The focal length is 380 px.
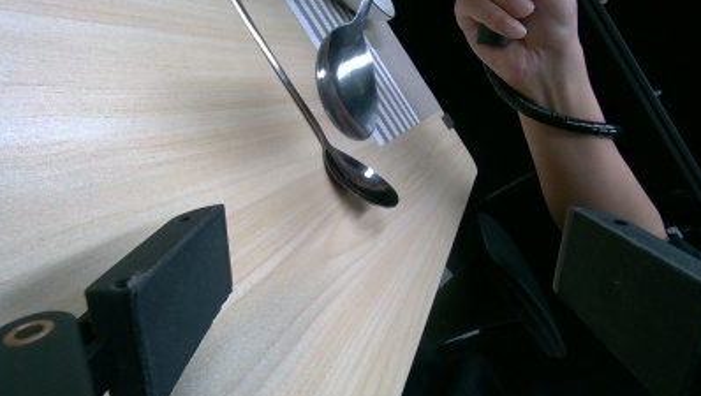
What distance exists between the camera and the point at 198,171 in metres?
0.140

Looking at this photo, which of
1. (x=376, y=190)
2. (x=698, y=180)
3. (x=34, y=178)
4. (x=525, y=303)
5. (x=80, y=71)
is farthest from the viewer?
(x=698, y=180)

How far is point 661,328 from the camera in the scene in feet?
0.219

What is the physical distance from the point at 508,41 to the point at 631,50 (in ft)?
3.451

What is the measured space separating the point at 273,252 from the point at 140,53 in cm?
9.1

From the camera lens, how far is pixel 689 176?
39.95 inches

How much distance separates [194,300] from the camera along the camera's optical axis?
0.075 metres

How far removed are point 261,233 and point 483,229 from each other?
349mm

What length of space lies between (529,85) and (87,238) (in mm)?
299

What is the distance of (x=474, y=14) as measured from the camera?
0.832 feet

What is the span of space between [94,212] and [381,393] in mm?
125

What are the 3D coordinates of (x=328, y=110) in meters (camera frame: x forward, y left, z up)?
(0.142, 0.008, 0.033)

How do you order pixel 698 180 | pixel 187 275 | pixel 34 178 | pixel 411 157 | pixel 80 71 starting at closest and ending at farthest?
1. pixel 187 275
2. pixel 34 178
3. pixel 80 71
4. pixel 411 157
5. pixel 698 180

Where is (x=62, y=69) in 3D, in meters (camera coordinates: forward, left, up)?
(0.117, 0.087, 0.039)

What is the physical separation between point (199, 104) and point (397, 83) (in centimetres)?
30.5

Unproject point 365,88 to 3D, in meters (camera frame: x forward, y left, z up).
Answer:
(0.148, -0.006, 0.042)

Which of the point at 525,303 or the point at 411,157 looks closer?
the point at 411,157

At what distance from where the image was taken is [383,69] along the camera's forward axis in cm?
40.2

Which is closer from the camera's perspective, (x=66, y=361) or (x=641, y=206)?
(x=66, y=361)

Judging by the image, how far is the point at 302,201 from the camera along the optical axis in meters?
0.180

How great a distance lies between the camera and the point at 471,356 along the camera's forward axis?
33.7 cm

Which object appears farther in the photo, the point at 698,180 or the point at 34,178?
the point at 698,180

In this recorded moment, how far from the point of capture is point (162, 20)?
0.165 m
